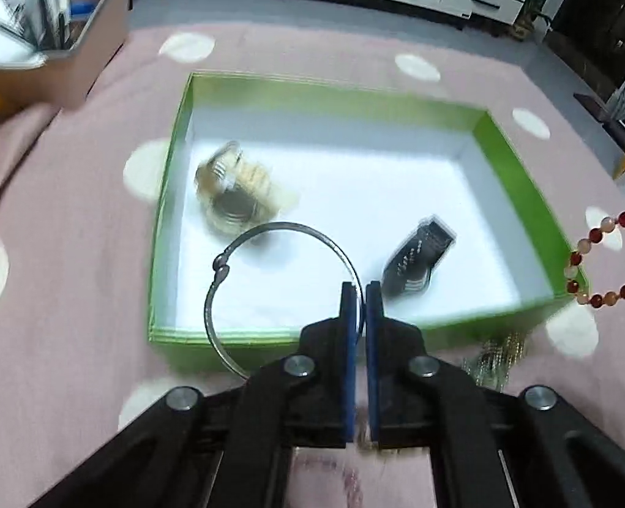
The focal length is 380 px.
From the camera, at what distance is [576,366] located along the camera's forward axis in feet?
0.856

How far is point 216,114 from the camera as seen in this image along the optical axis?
11.42 inches

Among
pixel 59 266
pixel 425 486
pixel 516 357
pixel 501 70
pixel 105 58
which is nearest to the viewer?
pixel 425 486

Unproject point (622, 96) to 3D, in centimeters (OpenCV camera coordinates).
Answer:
(193.2, -91.9, 159.8)

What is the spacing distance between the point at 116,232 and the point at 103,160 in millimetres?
78

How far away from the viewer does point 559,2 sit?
187.9cm

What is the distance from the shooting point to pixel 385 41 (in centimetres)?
50.5

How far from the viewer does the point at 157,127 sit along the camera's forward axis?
1.036 feet

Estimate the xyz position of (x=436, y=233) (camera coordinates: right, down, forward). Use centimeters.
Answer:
(7.7, -1.2, 22.7)

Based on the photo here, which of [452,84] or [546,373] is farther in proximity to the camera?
[452,84]

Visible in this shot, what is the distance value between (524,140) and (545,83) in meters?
1.822

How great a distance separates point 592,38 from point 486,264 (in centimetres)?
306.9

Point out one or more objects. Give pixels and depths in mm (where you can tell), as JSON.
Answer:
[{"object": "green box", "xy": [175, 151], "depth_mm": 223}, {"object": "metal trinket", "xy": [496, 356], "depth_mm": 246}, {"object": "cream watch", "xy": [236, 194]}, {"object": "black watch", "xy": [417, 261], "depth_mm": 224}, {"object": "thin silver bangle", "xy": [236, 249]}, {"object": "pink bead bracelet", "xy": [328, 500]}]

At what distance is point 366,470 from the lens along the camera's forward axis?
0.660 feet

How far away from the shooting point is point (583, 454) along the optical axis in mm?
49

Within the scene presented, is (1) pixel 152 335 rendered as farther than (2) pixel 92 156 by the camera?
No

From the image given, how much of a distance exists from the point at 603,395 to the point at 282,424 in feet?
1.088

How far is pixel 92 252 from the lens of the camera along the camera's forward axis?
0.786 feet
